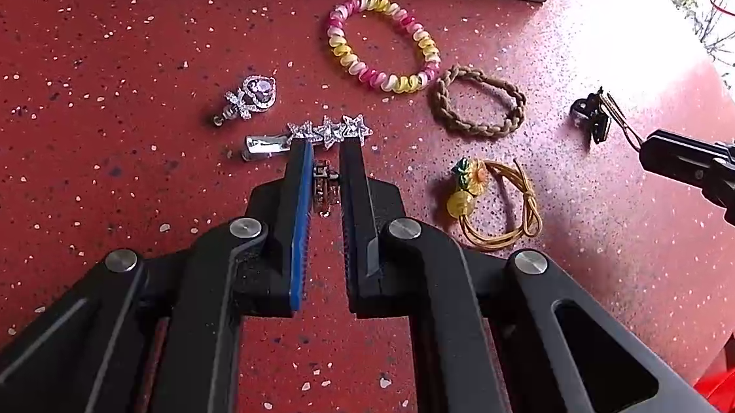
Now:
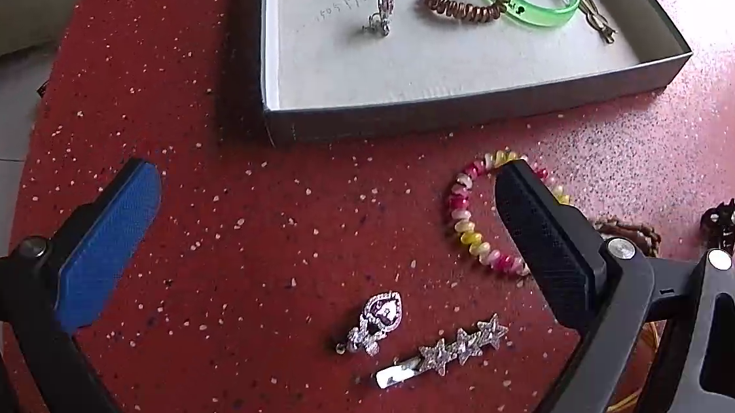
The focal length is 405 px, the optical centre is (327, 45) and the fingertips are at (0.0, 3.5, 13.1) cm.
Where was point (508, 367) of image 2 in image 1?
[372, 170]
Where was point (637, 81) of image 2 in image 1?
out of view
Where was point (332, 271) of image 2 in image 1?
[220, 60]
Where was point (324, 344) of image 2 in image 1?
[204, 118]
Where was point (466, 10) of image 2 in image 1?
out of view
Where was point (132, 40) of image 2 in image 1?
out of view
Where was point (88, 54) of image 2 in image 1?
out of view
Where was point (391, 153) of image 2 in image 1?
out of view
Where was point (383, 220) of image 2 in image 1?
[269, 29]
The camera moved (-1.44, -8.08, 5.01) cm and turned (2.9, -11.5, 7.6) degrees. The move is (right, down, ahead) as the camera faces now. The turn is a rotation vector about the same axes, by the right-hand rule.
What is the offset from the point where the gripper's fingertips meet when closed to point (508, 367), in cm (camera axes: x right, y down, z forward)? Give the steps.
Match in image 1: (372, 170)
Lens distortion: too large to triangulate
Depth ≈ 12.3 cm
Right of the camera ≈ 8.1 cm
Down from the camera ≈ 14.3 cm
Offset = (right, down, depth) − fingertips = (8.1, 14.3, 12.3) − (0.0, 3.5, 13.1) = (8.1, 10.8, -0.8) cm
Between the fingers? no
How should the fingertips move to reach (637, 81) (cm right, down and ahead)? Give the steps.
Match in image 1: out of view, so can't triangulate
Depth ≈ 20.5 cm
Right of the camera ≈ 20.2 cm
Down from the camera ≈ 2.3 cm
Offset = (right, down, depth) − fingertips = (20.2, 2.3, 20.5) − (0.0, 3.5, 13.1) = (20.2, -1.2, 7.4) cm
Between the fingers? no
